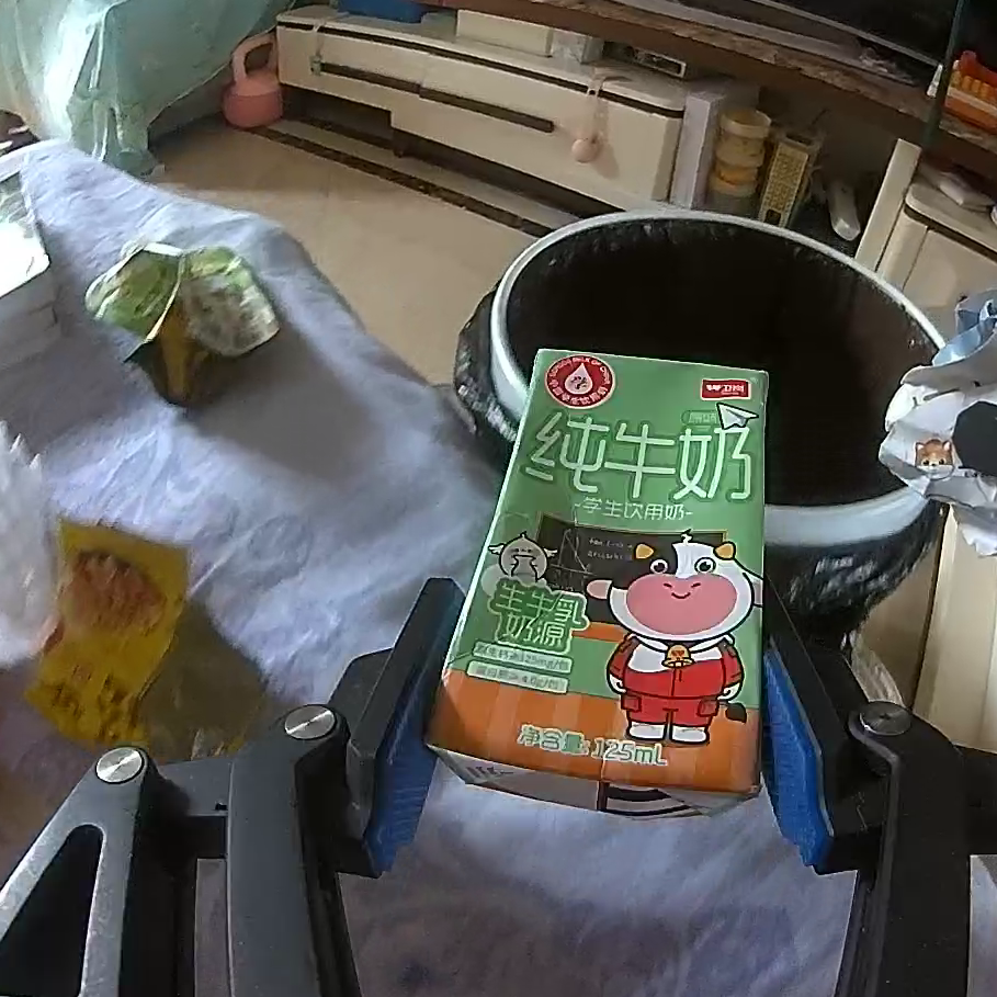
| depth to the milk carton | 102 mm |
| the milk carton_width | 44 mm |
